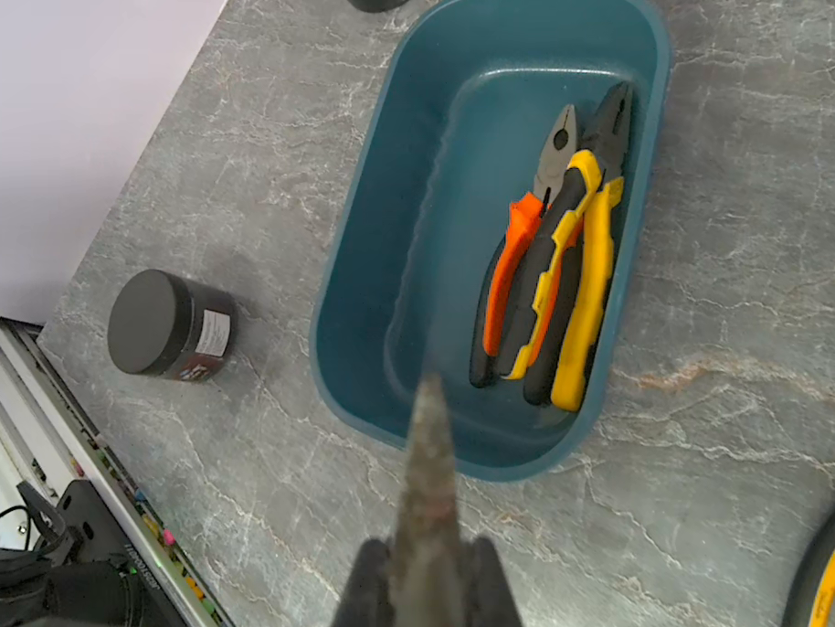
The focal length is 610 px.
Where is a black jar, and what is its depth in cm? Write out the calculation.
Location: (170, 324)
Endpoints: (110, 317), (232, 332)
Size in the image = √((232 − 110)² + (332 − 317)²) = 123 px
Physical size ≈ 8.5 cm
Depth = focal length × physical size ÷ size in the image = 610 × 8.5 ÷ 123 = 42.2 cm
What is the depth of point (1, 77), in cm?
53.9
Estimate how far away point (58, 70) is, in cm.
56.8
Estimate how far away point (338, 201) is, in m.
0.45
